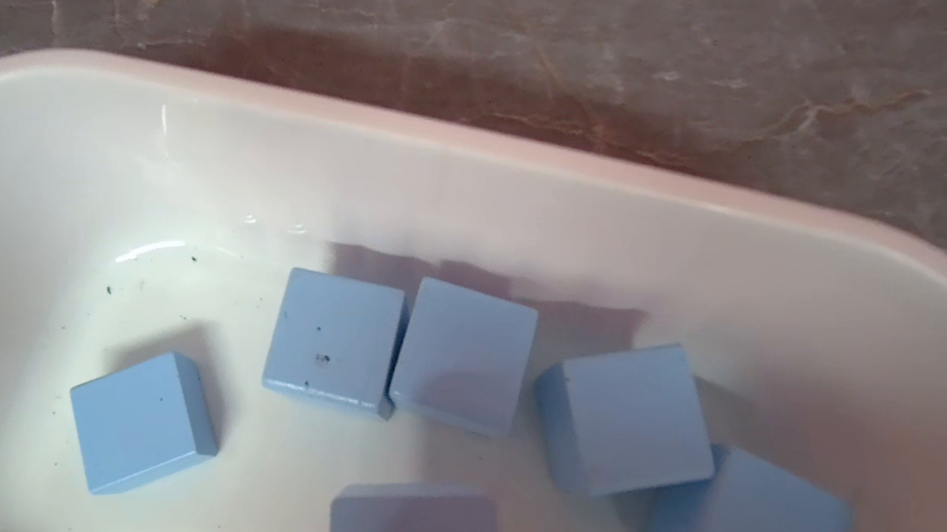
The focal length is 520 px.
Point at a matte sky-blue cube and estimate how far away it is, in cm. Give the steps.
Pixel: (340, 328)
Edge pixels: (325, 402), (351, 279)
Size in the image = √((351 - 325)² + (402 - 279)²) = 126 px
Real size ≈ 2.9 cm
Depth = focal length · real size / size in the image = 520 · 2.9 / 126 = 12.0 cm
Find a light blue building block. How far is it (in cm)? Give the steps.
Pixel: (144, 427)
Edge pixels: (122, 370), (161, 477)
Size in the image = √((161 - 122)² + (477 - 370)²) = 114 px
Real size ≈ 2.9 cm
Depth = focal length · real size / size in the image = 520 · 2.9 / 114 = 13.2 cm
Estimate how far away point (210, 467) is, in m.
0.15
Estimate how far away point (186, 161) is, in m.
0.13
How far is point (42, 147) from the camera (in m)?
0.12
